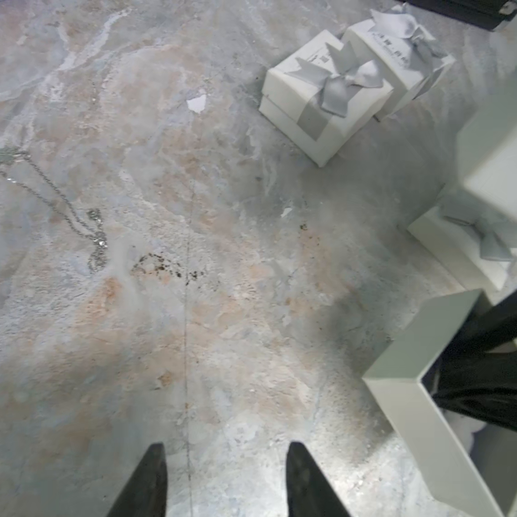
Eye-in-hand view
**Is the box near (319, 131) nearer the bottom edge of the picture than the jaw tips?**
No.

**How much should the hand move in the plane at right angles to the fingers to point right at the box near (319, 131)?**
7 cm right and 8 cm up.

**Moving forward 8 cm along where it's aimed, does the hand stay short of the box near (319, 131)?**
Yes.

